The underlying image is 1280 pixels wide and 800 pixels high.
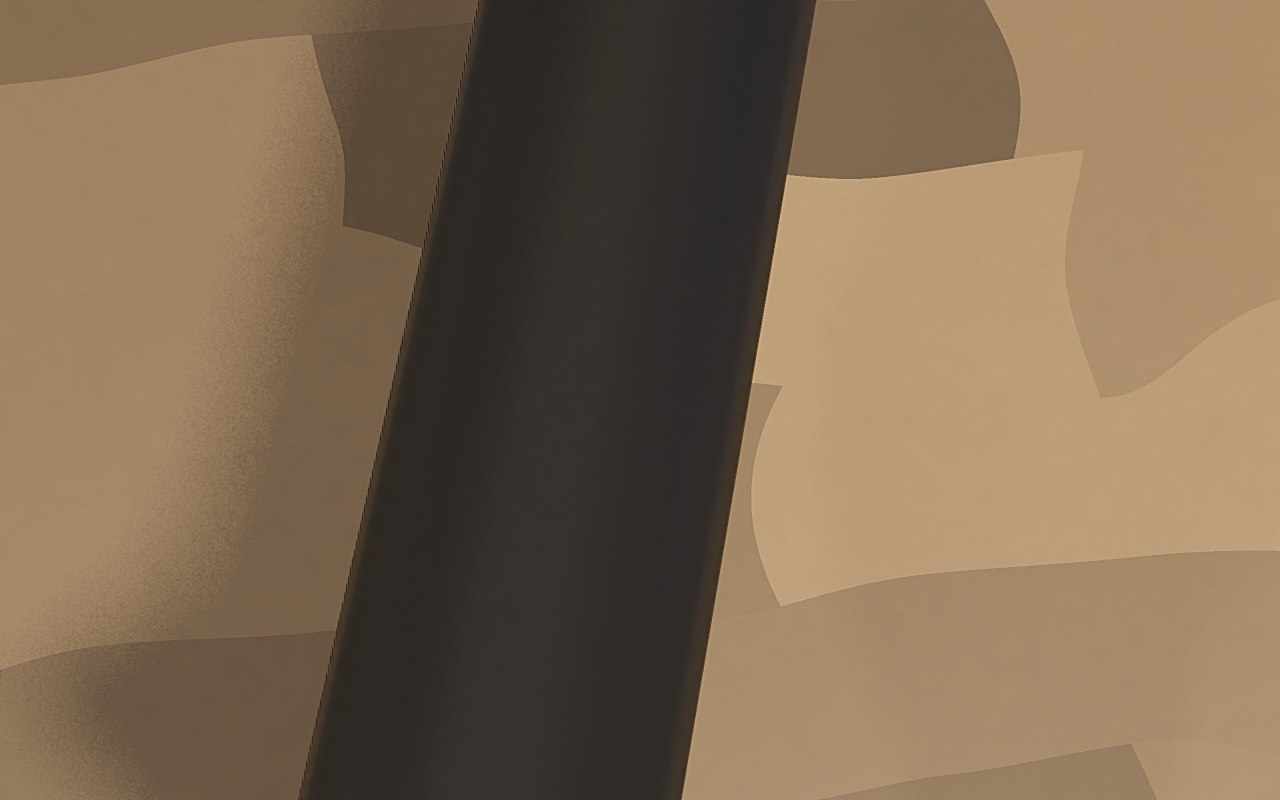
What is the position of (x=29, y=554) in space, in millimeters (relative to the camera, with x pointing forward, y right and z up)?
(683, -108, -27)

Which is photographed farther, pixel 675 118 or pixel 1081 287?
pixel 1081 287

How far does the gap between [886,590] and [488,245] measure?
0.877 feet

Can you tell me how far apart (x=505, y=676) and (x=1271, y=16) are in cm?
34.3

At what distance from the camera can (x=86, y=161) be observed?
0.69 meters

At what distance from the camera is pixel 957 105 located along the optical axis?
696mm

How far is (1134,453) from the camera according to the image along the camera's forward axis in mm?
686

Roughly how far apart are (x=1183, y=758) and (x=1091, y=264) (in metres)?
0.09

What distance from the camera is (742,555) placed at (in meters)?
0.68

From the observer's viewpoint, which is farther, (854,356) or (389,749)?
(854,356)

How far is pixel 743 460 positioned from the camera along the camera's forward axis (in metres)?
0.69

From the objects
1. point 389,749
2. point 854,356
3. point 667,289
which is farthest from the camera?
point 854,356

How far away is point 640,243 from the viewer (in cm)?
42.5

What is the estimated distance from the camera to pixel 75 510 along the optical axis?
684 millimetres

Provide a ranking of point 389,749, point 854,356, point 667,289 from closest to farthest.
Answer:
point 389,749 → point 667,289 → point 854,356

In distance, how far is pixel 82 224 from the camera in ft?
2.27

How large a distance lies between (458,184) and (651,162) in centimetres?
2.3

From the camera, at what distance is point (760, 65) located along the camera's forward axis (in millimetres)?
446

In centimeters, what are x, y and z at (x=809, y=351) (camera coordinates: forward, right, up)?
(68.9, 3.0, 0.9)

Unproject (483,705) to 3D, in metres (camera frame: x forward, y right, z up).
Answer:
(0.394, -0.016, -0.031)

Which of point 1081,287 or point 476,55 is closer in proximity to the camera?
point 476,55
